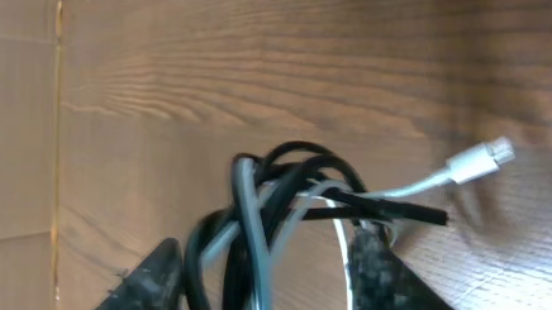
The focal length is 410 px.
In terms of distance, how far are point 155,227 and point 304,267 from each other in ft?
0.828

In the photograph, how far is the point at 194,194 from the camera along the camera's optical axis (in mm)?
449

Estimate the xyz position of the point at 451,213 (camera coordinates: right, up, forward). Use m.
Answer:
(0.103, -0.034, 0.249)

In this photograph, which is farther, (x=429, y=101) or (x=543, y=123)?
(x=429, y=101)

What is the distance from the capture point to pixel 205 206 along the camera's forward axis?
43.4 centimetres

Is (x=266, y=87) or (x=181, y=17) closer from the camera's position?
(x=266, y=87)

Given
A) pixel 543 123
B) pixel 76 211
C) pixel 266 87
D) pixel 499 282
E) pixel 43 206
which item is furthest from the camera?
pixel 43 206

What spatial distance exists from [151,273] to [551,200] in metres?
0.210

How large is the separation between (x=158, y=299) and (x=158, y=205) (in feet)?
1.457

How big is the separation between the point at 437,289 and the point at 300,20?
215mm

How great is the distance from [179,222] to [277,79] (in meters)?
0.222

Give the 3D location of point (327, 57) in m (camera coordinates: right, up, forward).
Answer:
(0.038, 0.074, 0.308)

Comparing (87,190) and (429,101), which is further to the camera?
(87,190)

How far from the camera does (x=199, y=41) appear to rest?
0.430 m

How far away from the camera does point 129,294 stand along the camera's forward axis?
70mm

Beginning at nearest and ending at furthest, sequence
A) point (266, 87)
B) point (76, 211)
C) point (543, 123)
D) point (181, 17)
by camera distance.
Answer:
point (543, 123)
point (266, 87)
point (181, 17)
point (76, 211)

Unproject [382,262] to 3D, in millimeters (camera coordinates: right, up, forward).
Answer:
(21, -21, 82)

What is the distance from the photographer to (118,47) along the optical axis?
22.84 inches

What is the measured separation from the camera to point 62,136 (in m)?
0.780

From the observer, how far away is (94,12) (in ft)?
2.121

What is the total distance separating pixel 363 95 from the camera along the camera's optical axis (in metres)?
0.287

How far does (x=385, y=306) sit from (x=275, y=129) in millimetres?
278

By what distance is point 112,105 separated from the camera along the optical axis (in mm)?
602
